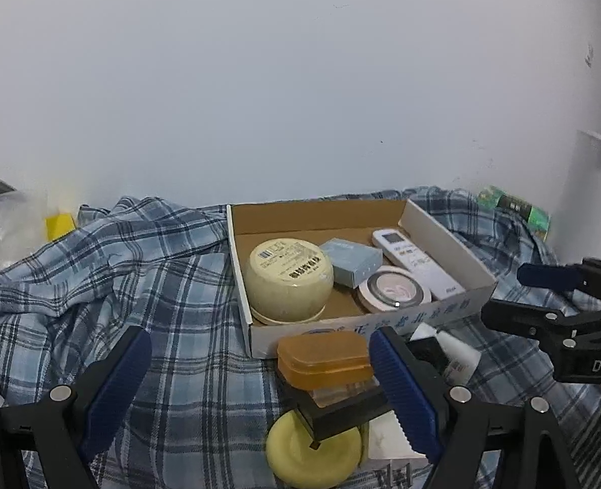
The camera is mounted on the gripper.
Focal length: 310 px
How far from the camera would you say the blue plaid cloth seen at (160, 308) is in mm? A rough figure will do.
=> 245 mm.
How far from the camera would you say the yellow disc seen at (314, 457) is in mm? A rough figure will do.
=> 149 mm.
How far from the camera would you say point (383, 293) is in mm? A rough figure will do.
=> 268 mm.
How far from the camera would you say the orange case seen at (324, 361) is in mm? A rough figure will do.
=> 168 mm.
